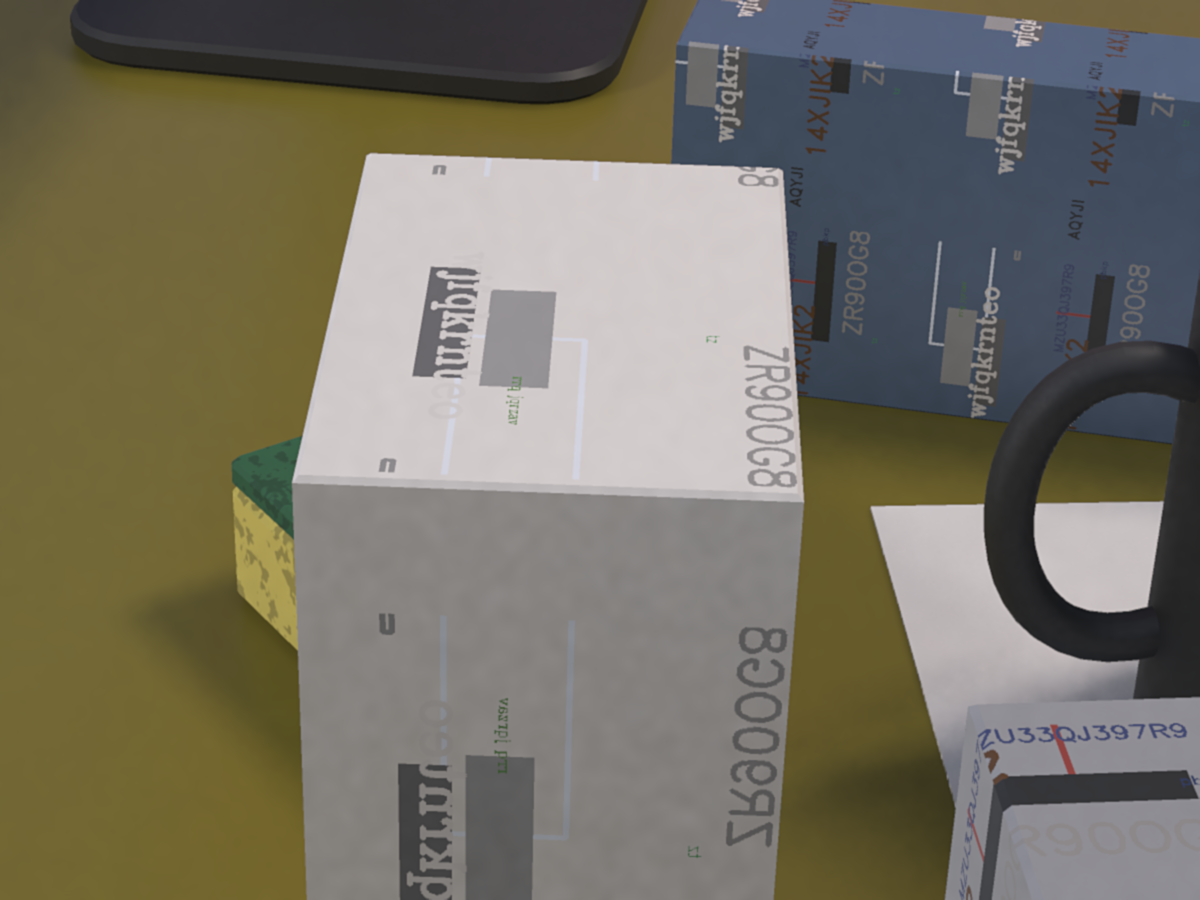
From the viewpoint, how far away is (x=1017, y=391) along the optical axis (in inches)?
26.57

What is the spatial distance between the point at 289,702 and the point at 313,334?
6.11 inches

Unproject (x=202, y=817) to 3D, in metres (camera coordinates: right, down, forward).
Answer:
(-0.077, 0.071, 0.545)

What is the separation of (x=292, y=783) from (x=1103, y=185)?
23.4cm

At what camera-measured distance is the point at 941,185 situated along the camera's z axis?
0.652 metres

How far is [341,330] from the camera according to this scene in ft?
1.292

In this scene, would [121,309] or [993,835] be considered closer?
[993,835]

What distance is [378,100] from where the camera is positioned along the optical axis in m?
0.831

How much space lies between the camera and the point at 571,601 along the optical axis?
0.369 metres

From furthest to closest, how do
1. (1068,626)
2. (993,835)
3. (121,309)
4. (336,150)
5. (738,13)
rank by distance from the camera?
(336,150) → (121,309) → (738,13) → (1068,626) → (993,835)

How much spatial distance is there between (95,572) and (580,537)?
0.274m

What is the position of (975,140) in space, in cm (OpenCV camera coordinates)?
(8.6, -7.1, 64.4)

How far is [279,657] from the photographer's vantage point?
1.937 ft

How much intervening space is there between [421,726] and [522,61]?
478 millimetres

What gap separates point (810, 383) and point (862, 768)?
146 millimetres

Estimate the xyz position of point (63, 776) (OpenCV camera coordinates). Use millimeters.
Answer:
(-106, 64, 554)

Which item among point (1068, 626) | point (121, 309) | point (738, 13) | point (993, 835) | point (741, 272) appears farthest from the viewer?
point (121, 309)

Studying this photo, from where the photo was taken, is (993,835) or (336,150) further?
(336,150)

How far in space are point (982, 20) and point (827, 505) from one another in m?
0.121

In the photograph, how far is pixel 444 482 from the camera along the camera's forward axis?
0.361 meters

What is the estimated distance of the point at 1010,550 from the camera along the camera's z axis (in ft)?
1.781

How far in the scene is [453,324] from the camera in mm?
396
